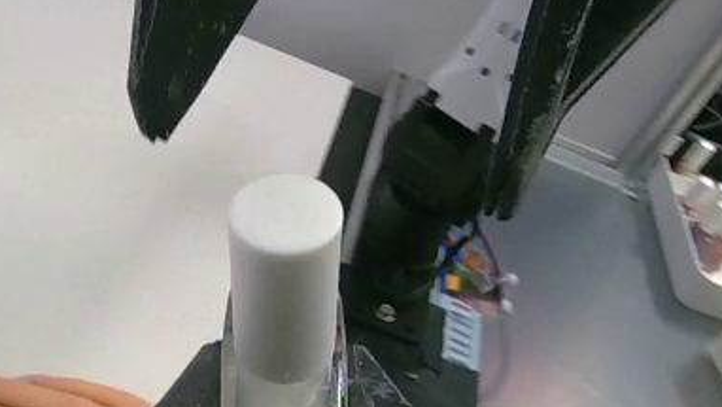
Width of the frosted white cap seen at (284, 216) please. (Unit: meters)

0.015 m

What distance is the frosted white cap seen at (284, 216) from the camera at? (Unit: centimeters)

10.1 cm

